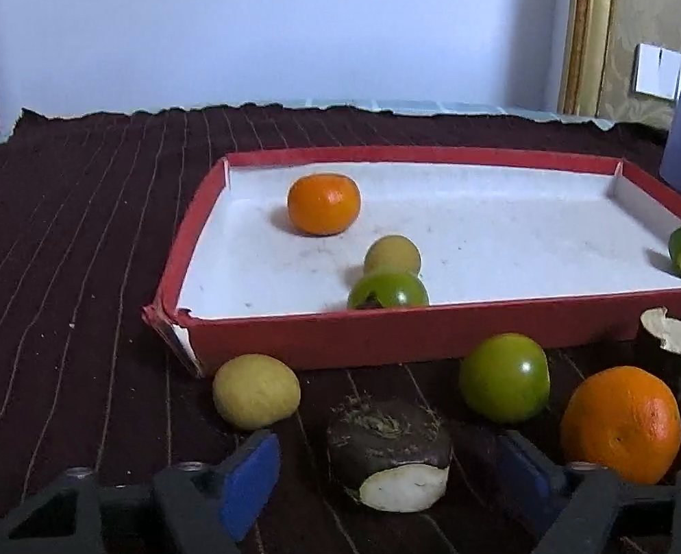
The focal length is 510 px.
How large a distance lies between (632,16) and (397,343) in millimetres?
831

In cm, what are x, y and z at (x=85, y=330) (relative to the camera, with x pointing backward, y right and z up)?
(-22.6, -12.4, -2.3)

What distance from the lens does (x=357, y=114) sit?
0.592 meters

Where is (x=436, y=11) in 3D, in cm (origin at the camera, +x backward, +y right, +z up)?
(-83.6, 16.3, 48.7)

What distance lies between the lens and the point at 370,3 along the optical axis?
0.841 m

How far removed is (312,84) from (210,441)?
867mm

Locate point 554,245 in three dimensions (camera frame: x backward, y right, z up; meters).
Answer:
(-0.302, 0.134, 0.021)

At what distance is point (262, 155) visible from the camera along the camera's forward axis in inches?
13.46

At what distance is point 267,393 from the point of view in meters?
0.170

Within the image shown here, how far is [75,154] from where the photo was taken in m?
0.491

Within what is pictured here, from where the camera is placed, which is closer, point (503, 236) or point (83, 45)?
point (503, 236)

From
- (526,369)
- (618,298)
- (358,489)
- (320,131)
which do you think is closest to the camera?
(358,489)

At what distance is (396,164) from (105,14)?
2.843ft

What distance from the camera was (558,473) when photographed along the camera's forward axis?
0.097 meters

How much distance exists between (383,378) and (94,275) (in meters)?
0.180

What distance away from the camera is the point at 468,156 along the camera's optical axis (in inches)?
14.26

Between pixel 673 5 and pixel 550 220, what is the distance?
69.8 centimetres

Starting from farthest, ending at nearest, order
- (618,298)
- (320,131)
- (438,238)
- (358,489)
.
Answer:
1. (320,131)
2. (438,238)
3. (618,298)
4. (358,489)

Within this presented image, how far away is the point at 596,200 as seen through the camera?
1.226ft

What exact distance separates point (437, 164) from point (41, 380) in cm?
29.0

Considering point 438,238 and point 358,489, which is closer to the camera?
point 358,489

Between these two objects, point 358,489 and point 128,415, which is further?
point 128,415

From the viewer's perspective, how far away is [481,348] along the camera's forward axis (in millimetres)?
177
